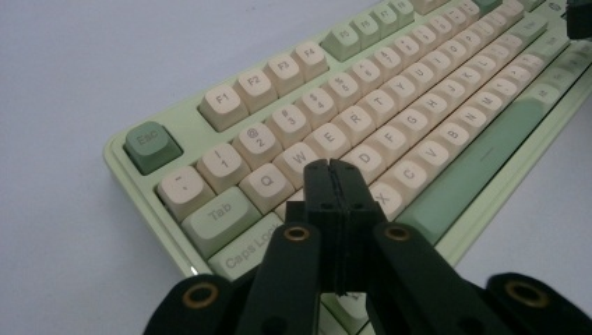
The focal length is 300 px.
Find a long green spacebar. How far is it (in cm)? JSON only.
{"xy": [434, 210], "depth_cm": 13.1}
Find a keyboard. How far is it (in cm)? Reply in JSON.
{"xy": [432, 94], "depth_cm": 16.8}
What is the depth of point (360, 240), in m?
0.08
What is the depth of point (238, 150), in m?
0.14
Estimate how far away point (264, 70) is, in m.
0.16
